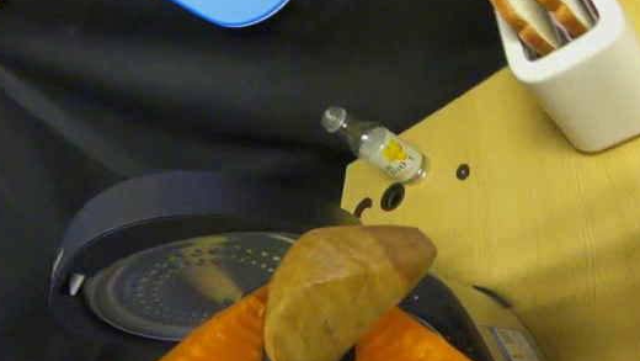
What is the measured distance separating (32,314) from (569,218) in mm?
1174

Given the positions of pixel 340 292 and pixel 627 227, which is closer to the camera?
pixel 340 292

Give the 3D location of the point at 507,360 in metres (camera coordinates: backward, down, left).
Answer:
(-0.236, 0.155, -0.134)

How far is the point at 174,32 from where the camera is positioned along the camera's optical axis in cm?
64.8

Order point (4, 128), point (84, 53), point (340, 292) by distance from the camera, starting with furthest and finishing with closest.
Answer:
point (4, 128), point (84, 53), point (340, 292)

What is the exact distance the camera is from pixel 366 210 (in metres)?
0.713

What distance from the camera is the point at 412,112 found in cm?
72.6

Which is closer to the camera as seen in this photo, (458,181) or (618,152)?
(618,152)

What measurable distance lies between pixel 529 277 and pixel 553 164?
157 mm

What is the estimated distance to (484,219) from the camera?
19.04 inches

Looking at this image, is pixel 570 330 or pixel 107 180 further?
pixel 107 180

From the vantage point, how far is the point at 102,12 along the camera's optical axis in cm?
61.0

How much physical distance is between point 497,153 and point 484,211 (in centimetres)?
9.8

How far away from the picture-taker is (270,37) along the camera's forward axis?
641mm

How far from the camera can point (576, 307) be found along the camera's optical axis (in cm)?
31.4

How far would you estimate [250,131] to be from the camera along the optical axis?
0.812 m

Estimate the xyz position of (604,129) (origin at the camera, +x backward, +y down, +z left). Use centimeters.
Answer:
(-32.2, -4.1, -28.9)

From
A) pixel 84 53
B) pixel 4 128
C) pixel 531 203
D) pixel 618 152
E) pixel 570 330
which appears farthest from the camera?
pixel 4 128

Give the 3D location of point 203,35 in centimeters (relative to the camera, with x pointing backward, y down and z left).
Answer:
(-64.7, -29.3, 21.2)

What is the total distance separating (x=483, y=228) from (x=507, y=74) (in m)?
0.289

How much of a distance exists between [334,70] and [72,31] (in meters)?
0.559

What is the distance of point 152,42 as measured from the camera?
68.2cm

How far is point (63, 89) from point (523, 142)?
95.0 cm
